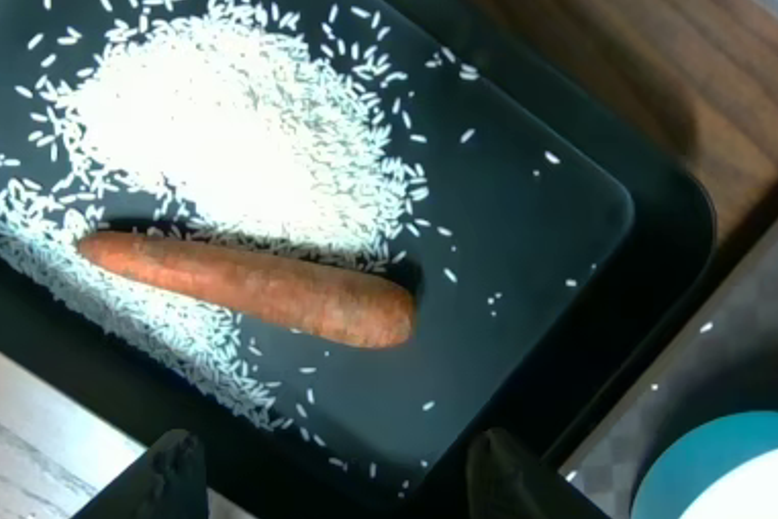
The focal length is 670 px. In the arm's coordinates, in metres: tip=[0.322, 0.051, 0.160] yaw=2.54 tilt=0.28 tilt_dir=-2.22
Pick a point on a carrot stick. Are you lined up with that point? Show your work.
Carrot stick: at (348, 307)
Going straight down, the gripper lands at: (323, 244)
Gap right in the image ≈ 0.009 m
Gap up in the image ≈ -0.020 m
Image right, in the arm's axes = (cos(yaw), sin(yaw)) = (cos(2.54), sin(2.54)) = (-0.824, 0.566)
Image up, in the arm's axes = (-sin(yaw), cos(yaw)) = (-0.566, -0.824)
Move = gap right × image right + gap up × image up = 0.009 × (-0.824, 0.566) + (-0.020) × (-0.566, -0.824) = (0.004, 0.022) m
New position = tip + move = (0.322, 0.051) + (0.004, 0.022) = (0.326, 0.073) m
Distance to move = √(0.004² + 0.022²) = 0.022 m
Lined up (within 0.02 m)? 0.022 ≥ 0.02, so no
